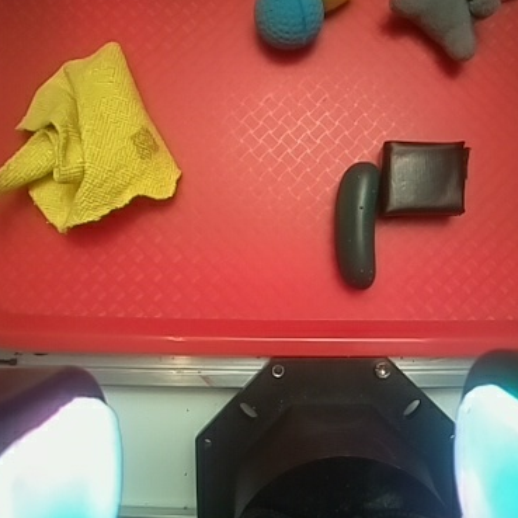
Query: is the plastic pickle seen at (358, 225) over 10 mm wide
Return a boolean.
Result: True
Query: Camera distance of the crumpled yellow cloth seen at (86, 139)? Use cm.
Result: Looks like 24.4 cm.
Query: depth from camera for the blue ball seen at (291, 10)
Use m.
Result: Somewhere near 0.262 m.
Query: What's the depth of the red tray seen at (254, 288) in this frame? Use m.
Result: It's roughly 0.279 m from the lens.
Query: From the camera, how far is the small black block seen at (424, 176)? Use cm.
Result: Looks like 25.5 cm.
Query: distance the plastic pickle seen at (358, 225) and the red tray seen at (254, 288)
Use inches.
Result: About 2.9 in apart.
